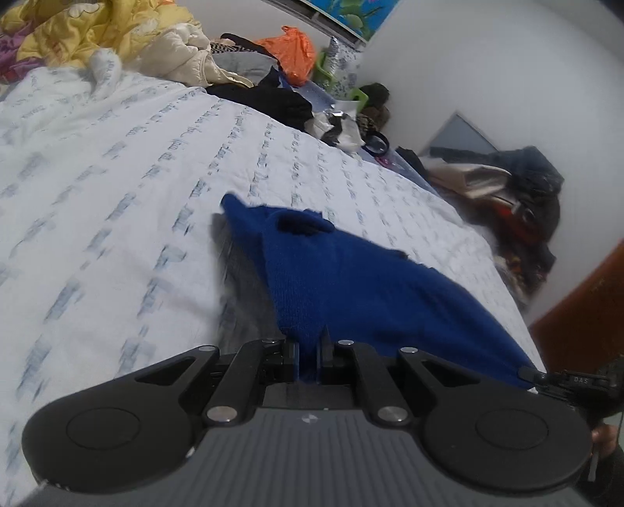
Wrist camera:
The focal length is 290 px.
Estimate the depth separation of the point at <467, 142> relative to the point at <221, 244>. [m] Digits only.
1.70

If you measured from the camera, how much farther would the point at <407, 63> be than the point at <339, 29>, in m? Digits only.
0.45

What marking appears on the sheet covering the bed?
Rows of grey, script-like print

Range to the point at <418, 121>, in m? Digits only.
2.38

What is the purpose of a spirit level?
A spirit level is used to check whether a surface is perfectly horizontal or vertical.

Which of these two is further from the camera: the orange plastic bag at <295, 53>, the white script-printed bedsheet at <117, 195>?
orange plastic bag

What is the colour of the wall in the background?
The wall is white.

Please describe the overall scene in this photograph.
A gripper is positioned at the edge of a bed, where a piece of fabric is lying partly raised. Assorted clothes, bags and other items are piled along the far side of the bed. A second gripper is partly visible at the right edge of the view.

